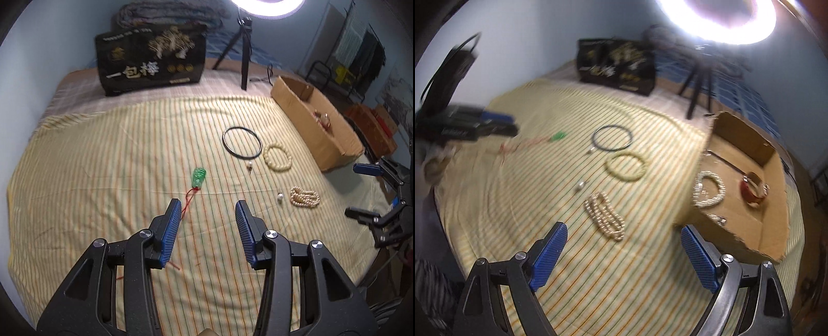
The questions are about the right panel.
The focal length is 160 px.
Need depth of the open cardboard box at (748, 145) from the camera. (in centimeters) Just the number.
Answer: 26.7
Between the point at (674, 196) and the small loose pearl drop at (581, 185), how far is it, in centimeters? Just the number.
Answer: 13.2
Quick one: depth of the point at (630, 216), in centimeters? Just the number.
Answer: 19.6
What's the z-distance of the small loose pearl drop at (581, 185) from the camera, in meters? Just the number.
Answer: 0.215
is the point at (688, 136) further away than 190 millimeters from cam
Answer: yes
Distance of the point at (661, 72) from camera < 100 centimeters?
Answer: yes
